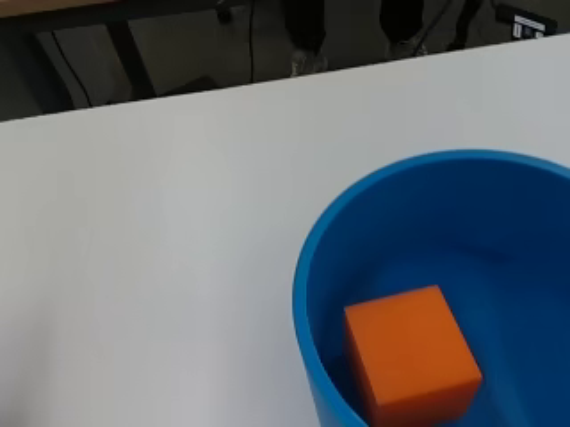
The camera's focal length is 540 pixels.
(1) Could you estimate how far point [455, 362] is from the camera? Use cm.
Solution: 26.0 cm
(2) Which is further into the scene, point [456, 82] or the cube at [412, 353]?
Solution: point [456, 82]
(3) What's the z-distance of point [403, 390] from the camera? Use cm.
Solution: 25.3 cm
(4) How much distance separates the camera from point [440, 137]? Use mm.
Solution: 437 mm
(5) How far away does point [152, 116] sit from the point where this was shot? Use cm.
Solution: 49.9 cm
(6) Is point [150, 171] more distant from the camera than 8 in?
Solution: yes
